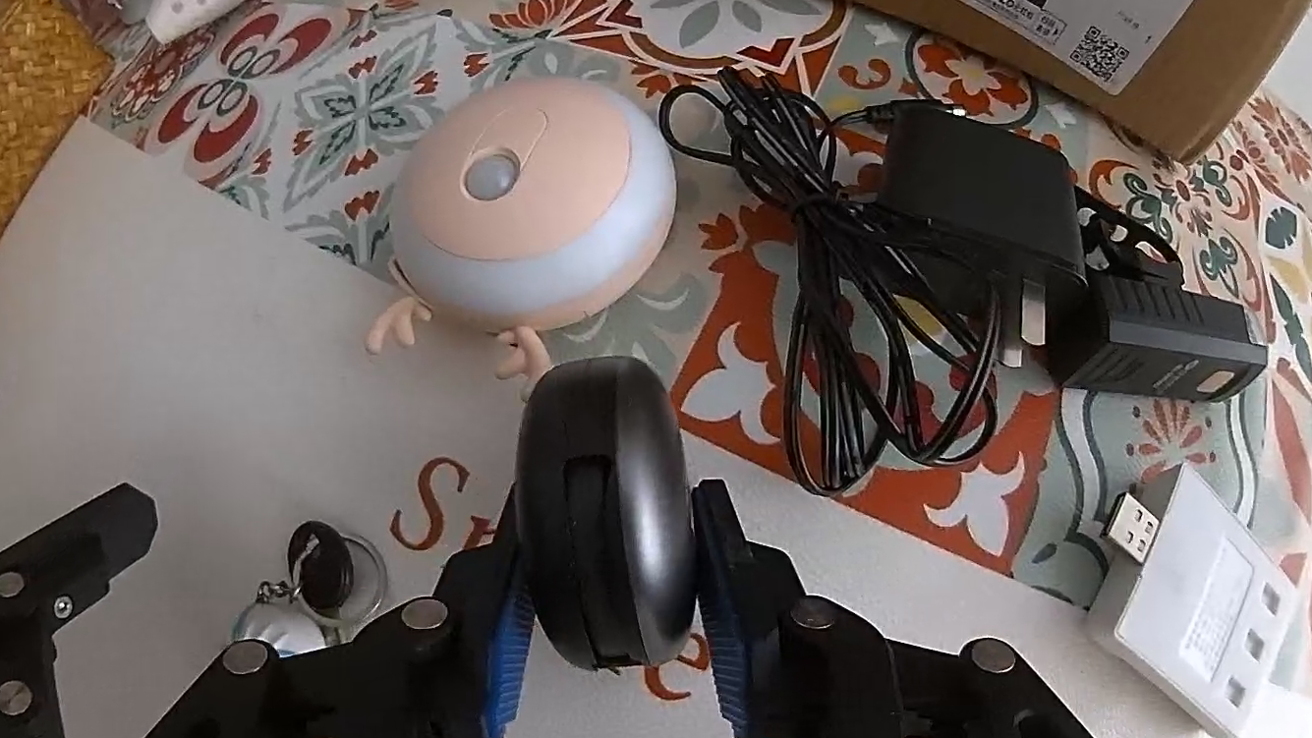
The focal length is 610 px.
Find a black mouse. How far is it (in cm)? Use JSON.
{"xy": [604, 521], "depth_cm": 8.4}
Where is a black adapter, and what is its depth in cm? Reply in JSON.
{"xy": [992, 193], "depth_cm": 11.6}
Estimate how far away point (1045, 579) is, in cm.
11.0
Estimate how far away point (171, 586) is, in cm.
13.7
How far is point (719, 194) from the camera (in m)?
0.158
